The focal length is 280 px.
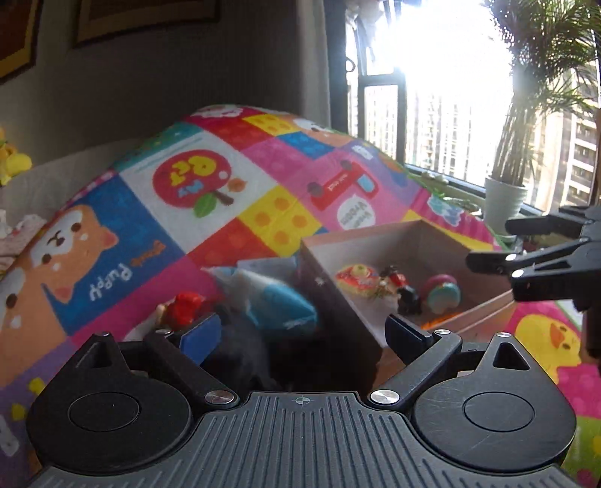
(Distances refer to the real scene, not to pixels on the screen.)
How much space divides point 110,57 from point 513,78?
7.083 feet

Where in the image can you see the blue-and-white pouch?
(278, 300)

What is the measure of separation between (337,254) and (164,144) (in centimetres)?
37.0

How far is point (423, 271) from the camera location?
39.0cm

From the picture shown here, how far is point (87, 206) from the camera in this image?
0.33m

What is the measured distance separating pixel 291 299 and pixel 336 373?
8.2 centimetres

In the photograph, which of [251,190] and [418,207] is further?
[418,207]

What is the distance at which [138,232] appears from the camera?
1.122ft

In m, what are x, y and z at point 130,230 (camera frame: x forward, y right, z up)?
(0.338, -0.238, 0.024)

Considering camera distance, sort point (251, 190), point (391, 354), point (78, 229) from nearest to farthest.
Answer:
point (391, 354) → point (78, 229) → point (251, 190)

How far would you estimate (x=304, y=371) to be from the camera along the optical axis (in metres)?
0.23

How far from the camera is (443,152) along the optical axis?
236.7 cm

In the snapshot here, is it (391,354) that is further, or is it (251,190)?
(251,190)

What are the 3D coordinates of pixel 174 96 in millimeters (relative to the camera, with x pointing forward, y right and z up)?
(1003, -550, 656)

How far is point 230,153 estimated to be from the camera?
0.47 metres

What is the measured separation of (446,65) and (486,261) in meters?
2.70

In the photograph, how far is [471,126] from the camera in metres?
2.00

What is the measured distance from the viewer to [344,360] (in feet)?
0.80
